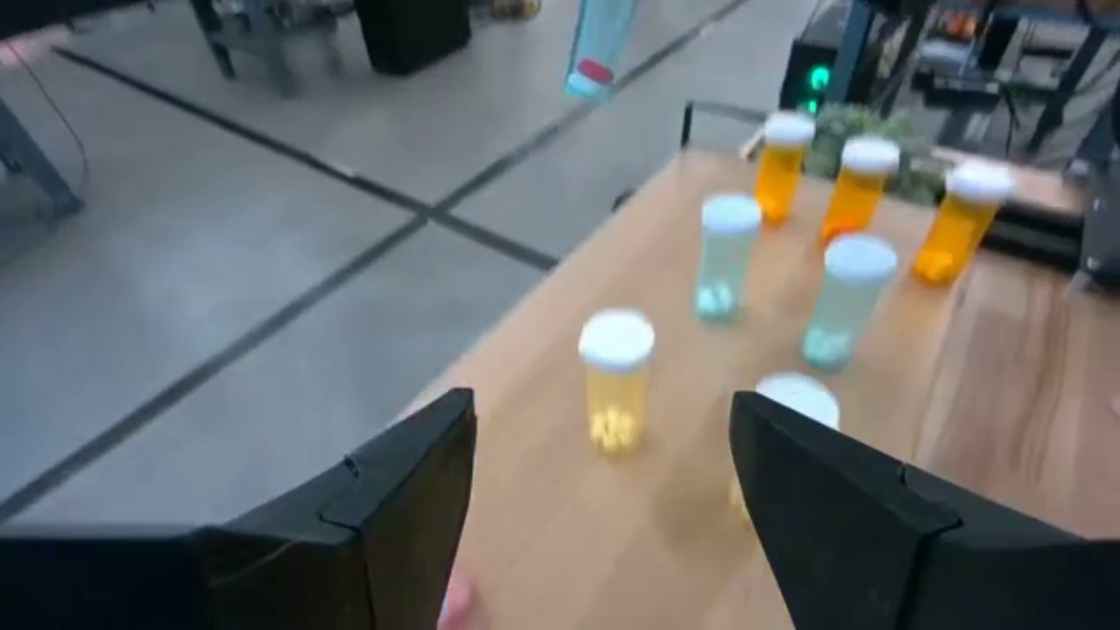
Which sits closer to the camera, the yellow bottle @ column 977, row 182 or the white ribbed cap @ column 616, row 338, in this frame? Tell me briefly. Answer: The white ribbed cap.
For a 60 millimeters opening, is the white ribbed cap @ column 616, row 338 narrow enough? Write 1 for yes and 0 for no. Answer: 1
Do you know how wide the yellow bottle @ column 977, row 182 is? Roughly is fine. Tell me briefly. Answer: Around 26 millimeters across.
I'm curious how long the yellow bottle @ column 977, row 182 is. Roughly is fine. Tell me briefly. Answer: 63 millimeters end to end.
